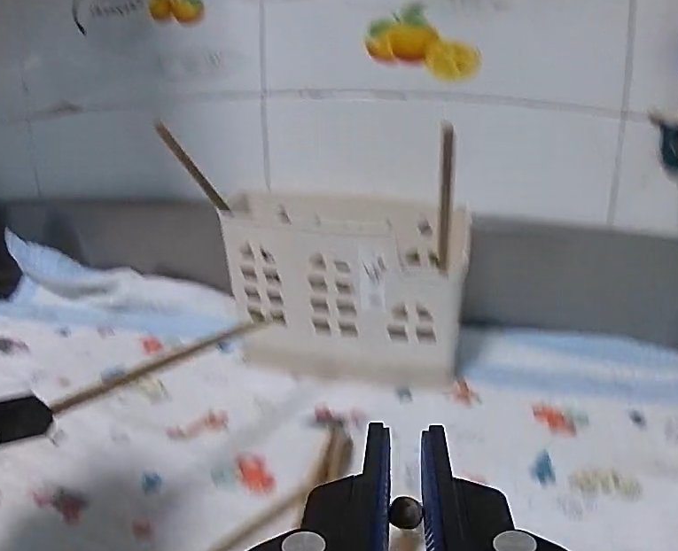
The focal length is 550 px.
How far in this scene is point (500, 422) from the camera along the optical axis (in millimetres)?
399

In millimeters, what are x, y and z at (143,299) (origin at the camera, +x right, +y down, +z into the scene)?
(-214, 24, 568)

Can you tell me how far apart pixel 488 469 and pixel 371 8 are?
390 millimetres

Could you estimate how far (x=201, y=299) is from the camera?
554 mm

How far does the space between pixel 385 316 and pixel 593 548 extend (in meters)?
0.229

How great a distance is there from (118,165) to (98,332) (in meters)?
0.187

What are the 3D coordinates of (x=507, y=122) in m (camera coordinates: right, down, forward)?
(0.146, -0.137, 0.453)

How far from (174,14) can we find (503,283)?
0.420 meters

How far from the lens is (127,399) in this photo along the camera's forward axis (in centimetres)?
44.0

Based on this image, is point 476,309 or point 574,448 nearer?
point 574,448

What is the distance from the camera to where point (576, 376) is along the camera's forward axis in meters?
0.444

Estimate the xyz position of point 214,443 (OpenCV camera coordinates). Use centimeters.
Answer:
(-9.6, 12.5, 39.3)

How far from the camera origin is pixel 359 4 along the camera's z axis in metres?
0.443

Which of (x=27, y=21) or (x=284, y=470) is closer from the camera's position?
(x=284, y=470)

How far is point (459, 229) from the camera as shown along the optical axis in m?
0.423

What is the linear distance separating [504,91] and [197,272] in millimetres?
356

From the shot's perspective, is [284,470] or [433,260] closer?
[284,470]

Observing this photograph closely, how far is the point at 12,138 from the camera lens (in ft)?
1.983

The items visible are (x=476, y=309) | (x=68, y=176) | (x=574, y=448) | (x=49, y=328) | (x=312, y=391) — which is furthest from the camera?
(x=68, y=176)

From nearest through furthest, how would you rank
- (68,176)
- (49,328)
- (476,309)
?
(476,309)
(49,328)
(68,176)

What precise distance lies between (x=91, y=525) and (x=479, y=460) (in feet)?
0.910

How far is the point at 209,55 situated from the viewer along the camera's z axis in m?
0.498

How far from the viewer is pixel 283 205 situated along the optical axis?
0.470 m
